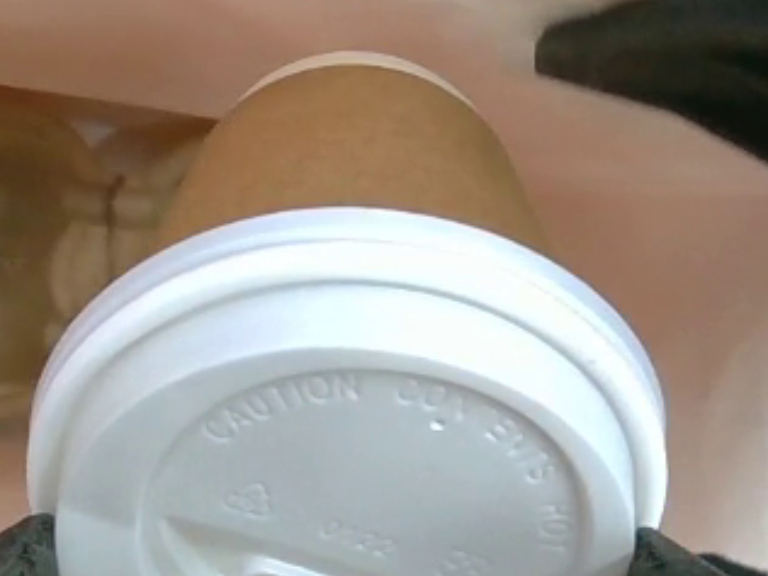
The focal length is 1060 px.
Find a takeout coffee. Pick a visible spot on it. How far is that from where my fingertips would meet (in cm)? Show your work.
Where the fingertips would meet: pixel (343, 527), depth ≈ 14.9 cm
Takeout coffee: pixel (346, 467), depth ≈ 12.9 cm
Ahead = object depth - fingertip depth = 12.9 - 14.9 = -2.0 cm
Right of the fingertips ≈ 0.1 cm
Down from the fingertips ≈ -1.0 cm
Total distance = √(ahead² + right² + down²) = √((-2.0)² + 0.1² + (-1.0)²) = 2.2 cm
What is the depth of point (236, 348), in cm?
11.7
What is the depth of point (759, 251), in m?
0.239
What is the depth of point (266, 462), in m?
0.129
